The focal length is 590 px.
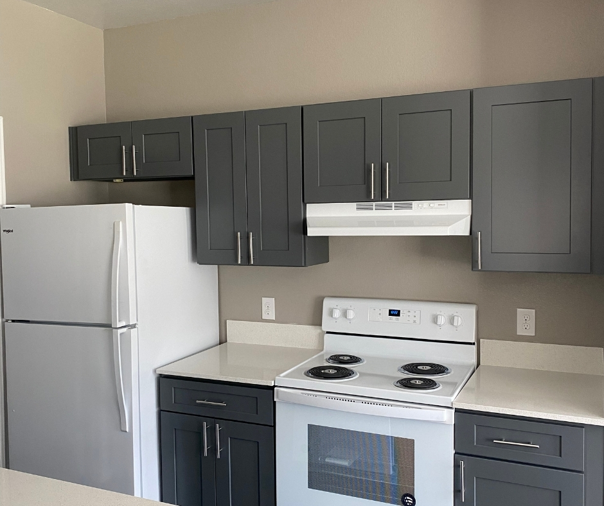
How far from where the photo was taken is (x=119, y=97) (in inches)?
141

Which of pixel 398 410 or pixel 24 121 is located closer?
pixel 398 410

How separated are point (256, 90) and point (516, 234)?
1.60 metres

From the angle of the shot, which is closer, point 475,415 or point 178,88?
point 475,415

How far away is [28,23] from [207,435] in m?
2.31

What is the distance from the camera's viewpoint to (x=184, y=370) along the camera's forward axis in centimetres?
275

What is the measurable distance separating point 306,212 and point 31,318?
140 centimetres

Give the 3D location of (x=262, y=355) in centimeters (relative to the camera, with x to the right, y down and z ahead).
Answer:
(-20, 52, 303)

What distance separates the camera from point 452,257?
9.29ft

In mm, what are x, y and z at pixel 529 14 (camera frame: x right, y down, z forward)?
(1008, -1057, 2619)

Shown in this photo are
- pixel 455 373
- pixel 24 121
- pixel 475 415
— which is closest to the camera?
pixel 475 415

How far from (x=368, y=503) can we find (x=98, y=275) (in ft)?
4.98

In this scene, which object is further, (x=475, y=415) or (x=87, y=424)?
(x=87, y=424)

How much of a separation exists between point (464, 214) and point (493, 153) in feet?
0.89

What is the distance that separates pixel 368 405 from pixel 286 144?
125cm

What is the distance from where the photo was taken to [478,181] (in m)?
2.43

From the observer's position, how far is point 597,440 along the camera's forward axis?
6.77ft

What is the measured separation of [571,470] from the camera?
2102mm

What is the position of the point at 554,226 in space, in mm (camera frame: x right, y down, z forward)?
(995, -105, 2334)

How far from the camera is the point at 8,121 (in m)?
3.00

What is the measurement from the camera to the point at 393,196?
8.44 feet

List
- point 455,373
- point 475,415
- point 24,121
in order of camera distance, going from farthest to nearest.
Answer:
point 24,121
point 455,373
point 475,415

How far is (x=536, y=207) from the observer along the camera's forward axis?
236 centimetres
